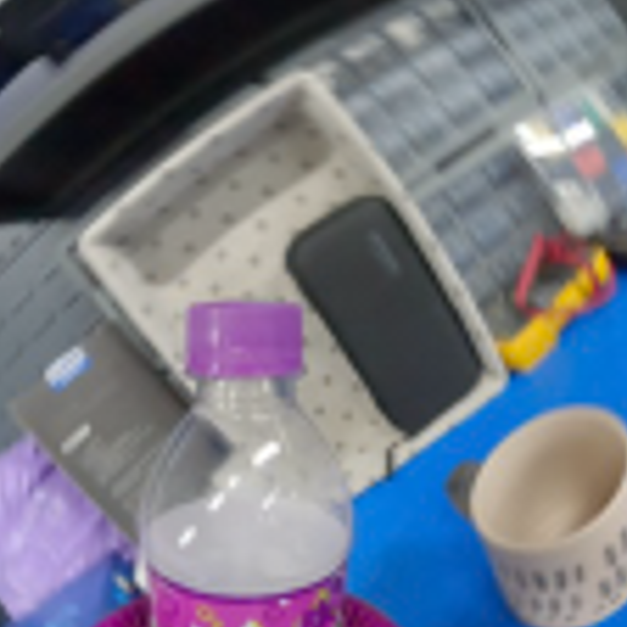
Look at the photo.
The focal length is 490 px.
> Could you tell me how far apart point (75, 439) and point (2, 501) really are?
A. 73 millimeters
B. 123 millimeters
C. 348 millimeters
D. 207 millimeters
B.
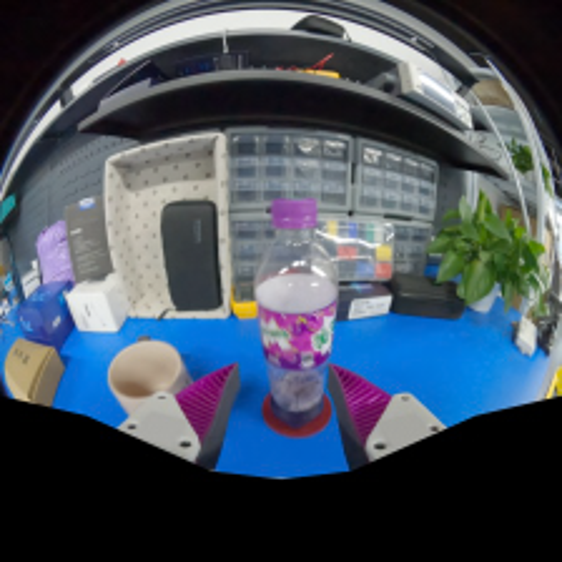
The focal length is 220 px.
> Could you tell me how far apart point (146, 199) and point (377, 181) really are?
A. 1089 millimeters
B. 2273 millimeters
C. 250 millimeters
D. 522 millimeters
D.
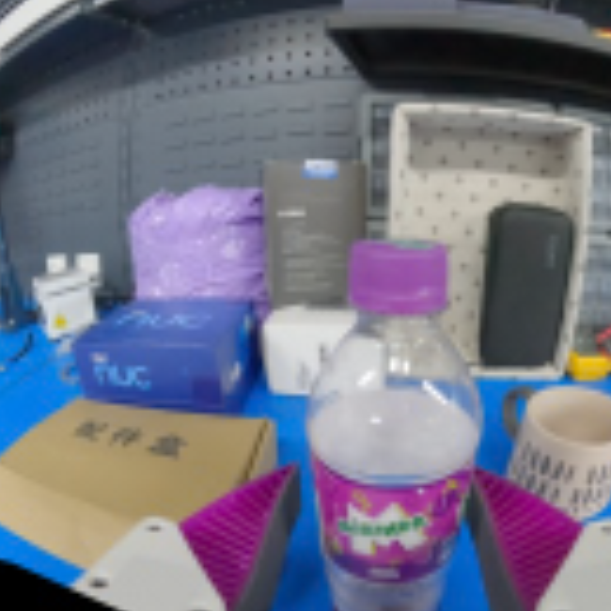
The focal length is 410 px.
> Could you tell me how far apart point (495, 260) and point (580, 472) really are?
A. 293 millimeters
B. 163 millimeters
A.
